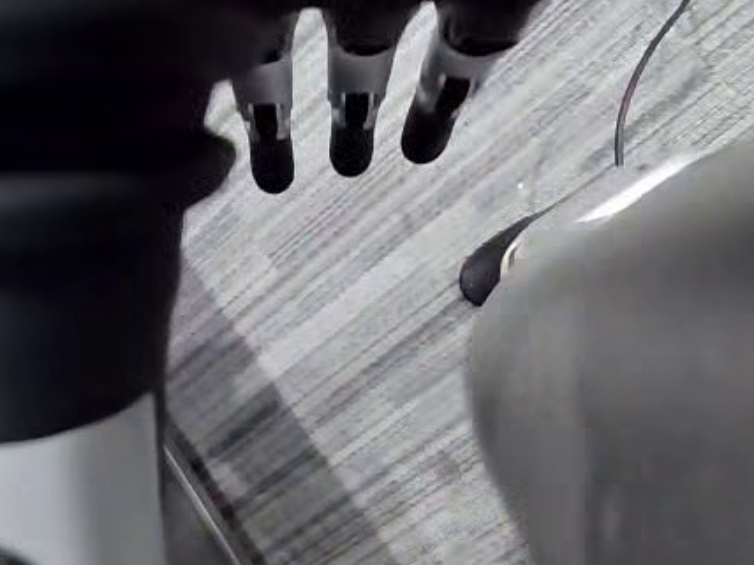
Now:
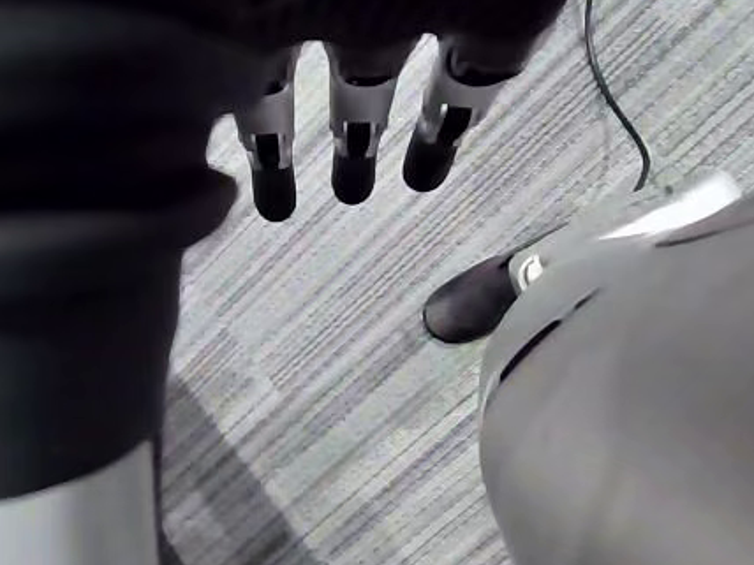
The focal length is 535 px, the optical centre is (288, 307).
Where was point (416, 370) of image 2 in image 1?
[413, 250]
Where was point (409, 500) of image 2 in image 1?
[395, 375]
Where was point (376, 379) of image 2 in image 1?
[373, 258]
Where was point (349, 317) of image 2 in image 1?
[352, 196]
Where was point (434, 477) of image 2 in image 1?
[421, 354]
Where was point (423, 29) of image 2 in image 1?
on the gripper
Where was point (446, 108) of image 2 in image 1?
on the gripper
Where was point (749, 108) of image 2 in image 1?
out of view
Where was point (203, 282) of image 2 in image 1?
hidden
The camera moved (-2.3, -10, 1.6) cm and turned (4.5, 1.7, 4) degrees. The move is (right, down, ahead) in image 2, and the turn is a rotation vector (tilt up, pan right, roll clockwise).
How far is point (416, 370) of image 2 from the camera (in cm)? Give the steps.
Match in image 1: (413, 250)
Lens distortion: small
With the camera's turn undone = (413, 250) rotated by (-4.5, -1.7, -4) degrees = (393, 285)
Disparity in y = 285 − 370 = -85 px
Pixels from centre = 285 − 307 = -22 px
Depth = (focal length × move down − pixels from centre × move ahead) ÷ disparity = (535 × (-10) − (-22) × 1.6) ÷ (-85) = (-5350 − (-35.2)) ÷ (-85) = -5314.8 ÷ (-85) = 62.5 cm
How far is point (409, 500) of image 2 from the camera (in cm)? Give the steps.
Match in image 1: (395, 375)
Lens distortion: small
With the camera's turn undone = (395, 375) rotated by (-4.5, -1.7, -4) degrees = (386, 410)
Disparity in y = 410 − 500 = -90 px
Pixels from centre = 410 − 307 = 103 px
Depth = (focal length × move down − pixels from centre × move ahead) ÷ disparity = (535 × (-10) − 103 × 1.6) ÷ (-90) = (-5350 − 164.8) ÷ (-90) = -5514.8 ÷ (-90) = 61.3 cm
